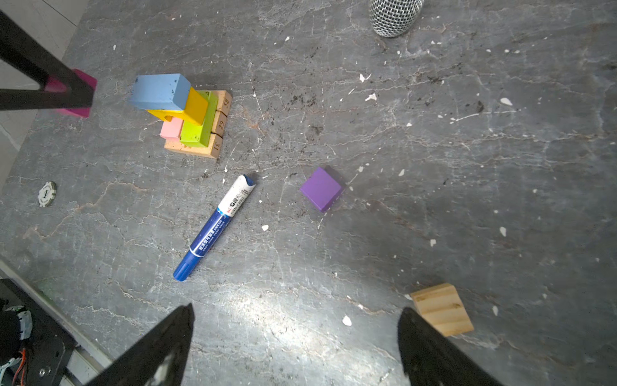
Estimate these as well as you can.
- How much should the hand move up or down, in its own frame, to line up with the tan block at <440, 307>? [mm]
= 56 down
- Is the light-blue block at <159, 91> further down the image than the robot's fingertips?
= no
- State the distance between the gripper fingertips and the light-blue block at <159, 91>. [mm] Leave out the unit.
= 226
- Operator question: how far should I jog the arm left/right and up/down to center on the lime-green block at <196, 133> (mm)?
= 110 left, then 35 up
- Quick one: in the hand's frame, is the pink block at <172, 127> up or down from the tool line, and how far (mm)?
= 38 up
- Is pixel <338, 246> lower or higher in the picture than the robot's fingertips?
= higher
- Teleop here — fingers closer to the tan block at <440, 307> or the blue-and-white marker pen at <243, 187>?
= tan block
